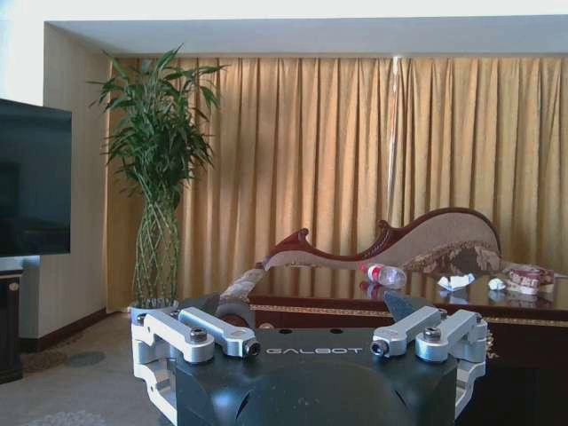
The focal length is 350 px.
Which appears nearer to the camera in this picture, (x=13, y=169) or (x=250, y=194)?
(x=13, y=169)

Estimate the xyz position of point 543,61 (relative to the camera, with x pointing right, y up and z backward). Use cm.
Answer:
(217.1, 131.2, -292.3)

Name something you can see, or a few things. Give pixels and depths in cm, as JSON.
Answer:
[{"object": "bottle", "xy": [383, 275], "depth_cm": 103.4}]

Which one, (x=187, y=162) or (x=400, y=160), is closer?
(x=187, y=162)

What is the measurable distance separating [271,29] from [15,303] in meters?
2.360

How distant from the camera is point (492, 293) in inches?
39.04

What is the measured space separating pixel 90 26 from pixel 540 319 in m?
2.988

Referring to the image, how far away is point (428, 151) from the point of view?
9.868ft

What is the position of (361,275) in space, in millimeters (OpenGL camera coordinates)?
(259, -198, -1192)

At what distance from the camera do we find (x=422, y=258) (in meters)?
2.227

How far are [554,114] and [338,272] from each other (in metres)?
2.886

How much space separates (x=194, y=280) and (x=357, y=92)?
217.0 centimetres

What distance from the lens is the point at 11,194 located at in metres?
2.065

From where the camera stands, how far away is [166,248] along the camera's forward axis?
2525mm

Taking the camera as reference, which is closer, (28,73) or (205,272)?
(28,73)

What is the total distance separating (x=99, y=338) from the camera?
8.676 feet

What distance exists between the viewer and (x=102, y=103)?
2.993 metres

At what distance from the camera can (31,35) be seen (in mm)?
2355
